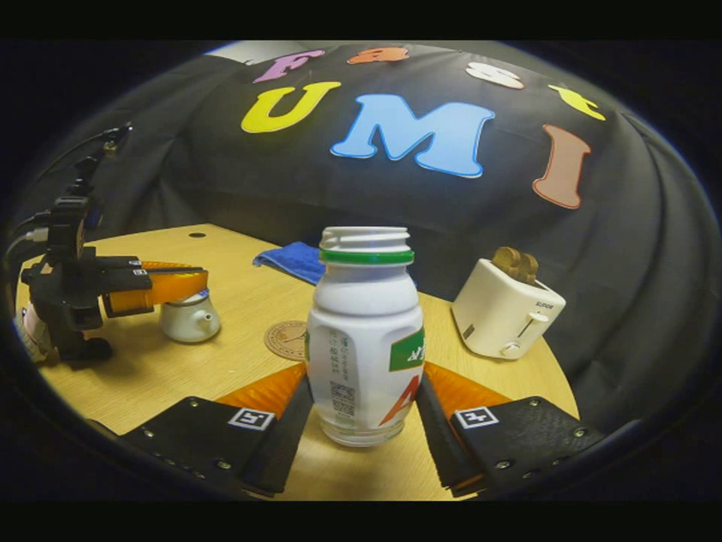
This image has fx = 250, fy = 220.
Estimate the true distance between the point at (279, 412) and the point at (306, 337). Just about 4.1 centimetres.
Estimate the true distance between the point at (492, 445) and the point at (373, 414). Just about 6.6 centimetres.
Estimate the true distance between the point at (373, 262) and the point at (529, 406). Just about 9.1 centimetres.
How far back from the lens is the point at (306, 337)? I'd say 10.8 centimetres.
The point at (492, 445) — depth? About 4.9 centimetres from the camera.
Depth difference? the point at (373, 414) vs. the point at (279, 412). 2.2 centimetres more distance.
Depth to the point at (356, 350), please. Roughly 9.2 centimetres.
